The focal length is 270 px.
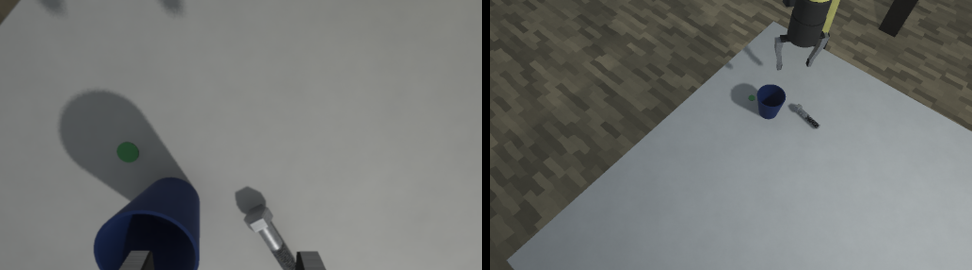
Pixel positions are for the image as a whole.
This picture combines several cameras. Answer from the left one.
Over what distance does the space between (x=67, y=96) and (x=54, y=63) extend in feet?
0.102

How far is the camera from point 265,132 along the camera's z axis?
0.865ft

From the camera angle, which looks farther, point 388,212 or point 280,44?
point 388,212

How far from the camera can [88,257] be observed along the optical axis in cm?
31.1

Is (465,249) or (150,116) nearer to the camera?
(150,116)

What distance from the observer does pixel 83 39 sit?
0.791ft

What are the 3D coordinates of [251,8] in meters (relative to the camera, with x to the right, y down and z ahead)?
(0.009, -0.107, 0.231)

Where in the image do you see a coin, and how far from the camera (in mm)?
[128,152], 270 mm

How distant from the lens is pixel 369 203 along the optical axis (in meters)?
0.285

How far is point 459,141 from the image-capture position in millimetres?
263

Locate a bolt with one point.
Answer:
(263, 225)

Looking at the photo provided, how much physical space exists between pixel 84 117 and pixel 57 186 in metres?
0.084

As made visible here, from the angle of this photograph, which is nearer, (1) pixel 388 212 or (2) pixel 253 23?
(2) pixel 253 23

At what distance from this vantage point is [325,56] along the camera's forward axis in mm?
242

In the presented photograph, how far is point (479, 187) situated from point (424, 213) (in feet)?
0.190

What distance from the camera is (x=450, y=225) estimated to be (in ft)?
0.956

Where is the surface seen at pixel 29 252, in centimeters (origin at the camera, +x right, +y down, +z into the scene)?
(-23.8, 13.3, 31.0)

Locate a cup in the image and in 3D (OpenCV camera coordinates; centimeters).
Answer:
(154, 230), at (-8.8, 9.7, 27.9)

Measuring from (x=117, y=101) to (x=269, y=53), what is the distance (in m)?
0.147

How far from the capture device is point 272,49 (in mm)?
241
